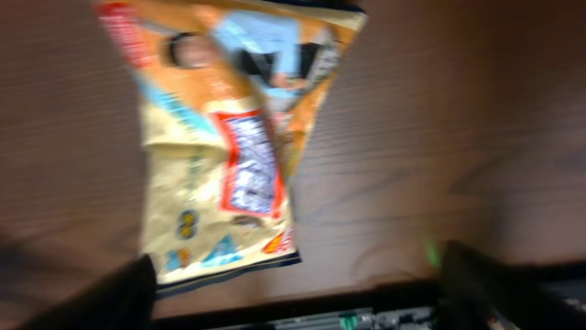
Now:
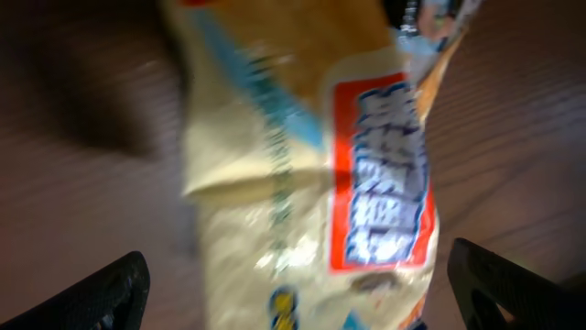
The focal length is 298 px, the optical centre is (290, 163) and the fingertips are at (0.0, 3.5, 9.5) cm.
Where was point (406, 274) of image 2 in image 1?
[267, 221]
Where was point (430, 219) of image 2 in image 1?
[280, 193]
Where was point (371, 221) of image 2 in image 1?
[248, 185]
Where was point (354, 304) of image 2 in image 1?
[231, 230]
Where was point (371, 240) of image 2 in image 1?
[247, 196]
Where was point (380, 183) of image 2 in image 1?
[255, 165]
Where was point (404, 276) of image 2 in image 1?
[265, 222]
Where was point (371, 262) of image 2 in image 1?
[244, 209]
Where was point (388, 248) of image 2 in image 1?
[257, 204]
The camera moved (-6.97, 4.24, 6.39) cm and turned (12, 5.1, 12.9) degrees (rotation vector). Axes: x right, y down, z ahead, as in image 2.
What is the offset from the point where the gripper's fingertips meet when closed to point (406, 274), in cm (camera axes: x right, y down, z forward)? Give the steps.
In image 1: (267, 221)
Lens distortion: small
With the camera's turn undone = (267, 221) rotated by (-12, -5.1, -12.9) degrees = (260, 297)
Shift in x = 260 - 406 = -146 px
Pixels from centre = 260 - 290 = -30 px
Depth = (focal length * move right - pixels from centre * move ahead) / shift = (298 * (-6.97) - (-30) * 6.39) / (-146) = (-2077.06 - (-191.7)) / (-146) = -1885.36 / (-146) = 12.9 cm
Right of the camera = (x - centre x) * depth / focal length = (406 - 290) * 12.9 / 298 = 5.0 cm
Down from the camera = (y - centre y) * depth / focal length = (274 - 163) * 12.9 / 298 = 4.8 cm
From the fingertips = (right, down, depth) - fingertips = (5.0, 4.8, 12.9) - (0.0, 3.5, 9.5) = (5.0, 1.3, 3.4) cm
Would closing now pinch that exact spot? no
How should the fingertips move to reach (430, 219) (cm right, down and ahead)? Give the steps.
In image 1: (280, 193)
Lens distortion: small
With the camera's turn undone = (280, 193) rotated by (-12, -5.1, -12.9) degrees = (267, 263)
Shift in x = 267 - 430 = -163 px
Pixels from centre = 267 - 290 = -23 px
Depth = (focal length * move right - pixels from centre * move ahead) / shift = (298 * (-6.97) - (-23) * 6.39) / (-163) = (-2077.06 - (-146.97)) / (-163) = -1930.09 / (-163) = 11.8 cm
Right of the camera = (x - centre x) * depth / focal length = (430 - 290) * 11.8 / 298 = 5.5 cm
Down from the camera = (y - centre y) * depth / focal length = (219 - 163) * 11.8 / 298 = 2.2 cm
From the fingertips = (right, down, depth) - fingertips = (5.5, 2.2, 11.8) - (0.0, 3.5, 9.5) = (5.5, -1.3, 2.3) cm
Would closing now pinch that exact spot? no
